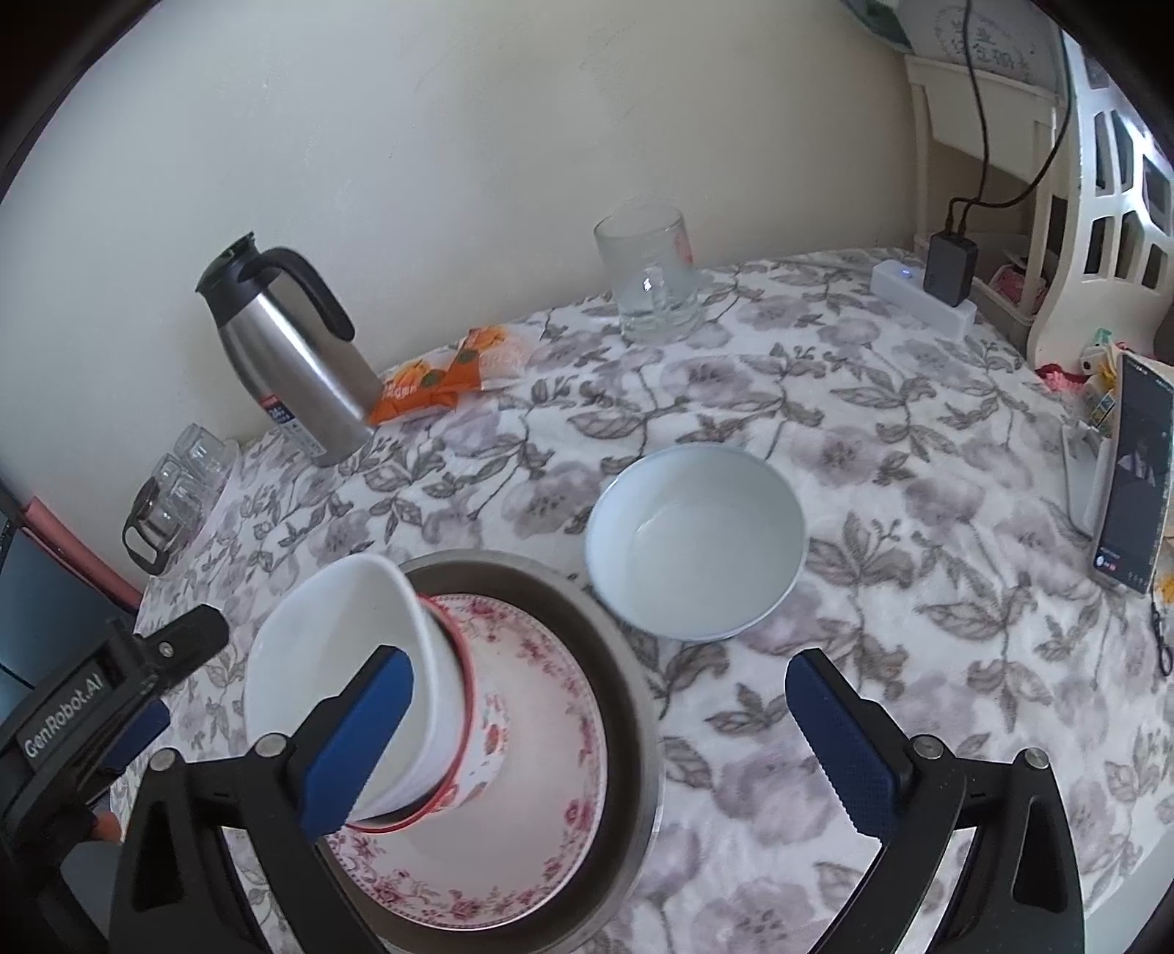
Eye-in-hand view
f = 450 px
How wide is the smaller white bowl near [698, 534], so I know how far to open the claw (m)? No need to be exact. 0.11 metres.
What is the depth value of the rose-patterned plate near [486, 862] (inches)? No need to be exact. 7 inches.
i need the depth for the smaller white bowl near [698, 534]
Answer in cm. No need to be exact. 25 centimetres.
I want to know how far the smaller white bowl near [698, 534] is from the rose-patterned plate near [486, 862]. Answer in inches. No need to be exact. 8 inches.
